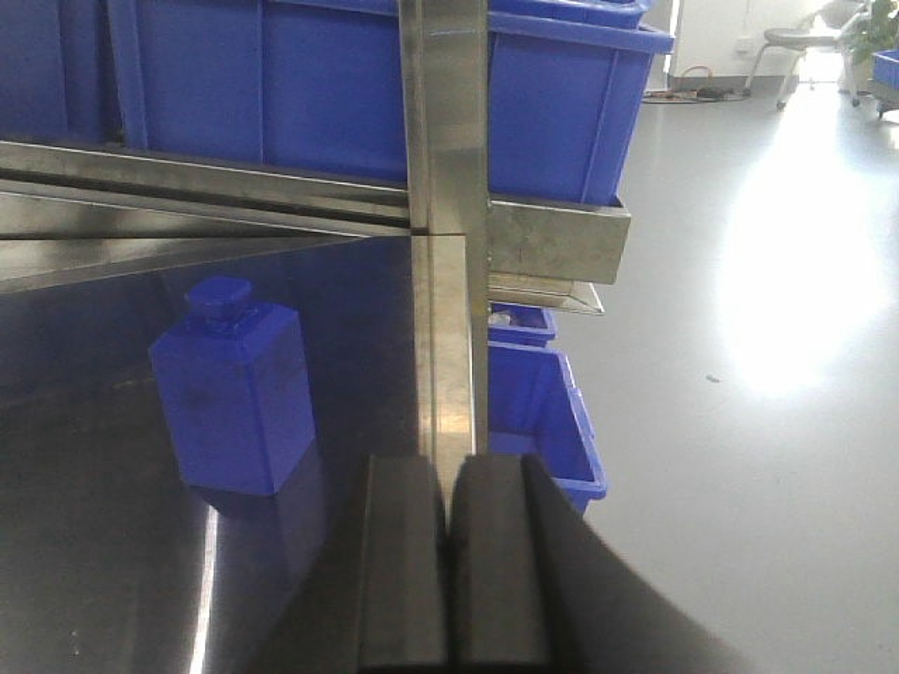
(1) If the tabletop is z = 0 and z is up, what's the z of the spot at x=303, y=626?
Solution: 136 millimeters
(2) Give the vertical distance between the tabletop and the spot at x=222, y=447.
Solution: 24 millimeters
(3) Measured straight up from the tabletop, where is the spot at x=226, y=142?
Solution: 59 millimeters
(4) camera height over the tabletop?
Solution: 201 millimeters
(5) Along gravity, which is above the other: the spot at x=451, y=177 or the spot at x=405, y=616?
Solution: the spot at x=405, y=616
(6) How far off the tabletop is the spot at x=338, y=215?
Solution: 0 millimeters
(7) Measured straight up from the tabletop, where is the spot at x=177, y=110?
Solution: 85 millimeters
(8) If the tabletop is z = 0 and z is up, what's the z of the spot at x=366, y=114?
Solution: 83 millimeters
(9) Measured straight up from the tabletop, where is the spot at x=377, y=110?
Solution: 86 millimeters
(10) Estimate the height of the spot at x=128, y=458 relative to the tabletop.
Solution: 0 millimeters
